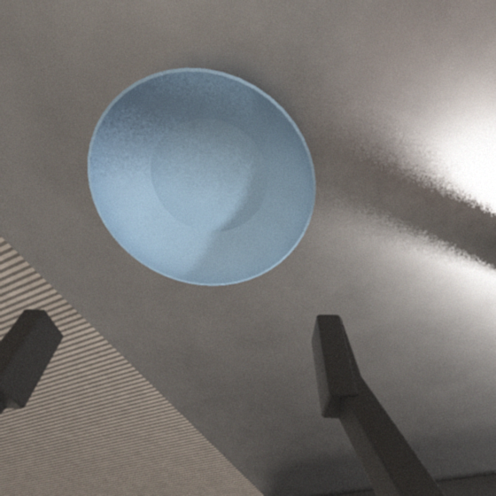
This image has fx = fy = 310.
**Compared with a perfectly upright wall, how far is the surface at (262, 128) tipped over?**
56 degrees

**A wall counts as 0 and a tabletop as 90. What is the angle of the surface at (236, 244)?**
56 degrees

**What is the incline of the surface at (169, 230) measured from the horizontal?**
33 degrees

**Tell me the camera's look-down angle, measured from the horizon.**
58 degrees

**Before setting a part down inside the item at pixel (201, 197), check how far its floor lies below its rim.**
0.03 metres

